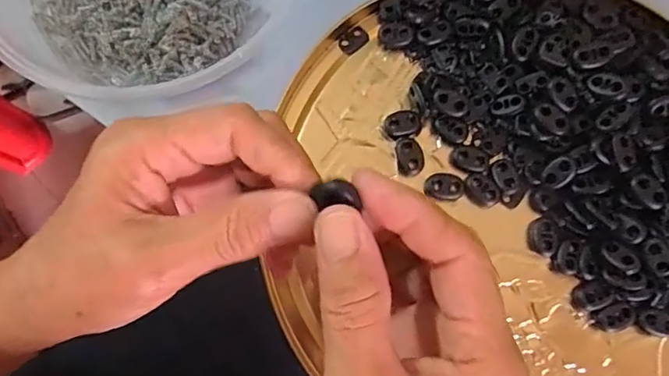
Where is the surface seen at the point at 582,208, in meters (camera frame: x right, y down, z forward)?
(0.138, 0.011, 0.288)

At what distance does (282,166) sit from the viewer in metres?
0.188

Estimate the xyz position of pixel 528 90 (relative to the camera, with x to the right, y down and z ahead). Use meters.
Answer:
(0.114, -0.057, 0.305)

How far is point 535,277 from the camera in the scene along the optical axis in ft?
0.976

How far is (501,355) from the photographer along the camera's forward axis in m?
0.164

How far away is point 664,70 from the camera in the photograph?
288mm

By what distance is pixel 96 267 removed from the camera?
0.594 ft

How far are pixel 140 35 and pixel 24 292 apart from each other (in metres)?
0.166

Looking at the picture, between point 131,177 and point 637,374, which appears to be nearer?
point 131,177

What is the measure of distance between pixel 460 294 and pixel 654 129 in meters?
0.188

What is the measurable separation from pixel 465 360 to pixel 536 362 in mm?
148

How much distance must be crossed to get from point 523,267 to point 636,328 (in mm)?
69

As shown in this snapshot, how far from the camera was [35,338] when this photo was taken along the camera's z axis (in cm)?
20.1

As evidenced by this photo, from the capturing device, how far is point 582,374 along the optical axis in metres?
0.286

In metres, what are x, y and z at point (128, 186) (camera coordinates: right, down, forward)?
(-0.073, 0.000, 0.183)

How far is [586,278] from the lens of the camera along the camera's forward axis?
29.2cm

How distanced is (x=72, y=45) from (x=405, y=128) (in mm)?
205

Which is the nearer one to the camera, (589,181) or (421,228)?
(421,228)

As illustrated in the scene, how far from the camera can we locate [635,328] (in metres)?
0.291

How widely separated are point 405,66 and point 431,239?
178mm

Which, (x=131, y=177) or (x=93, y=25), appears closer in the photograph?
(x=131, y=177)
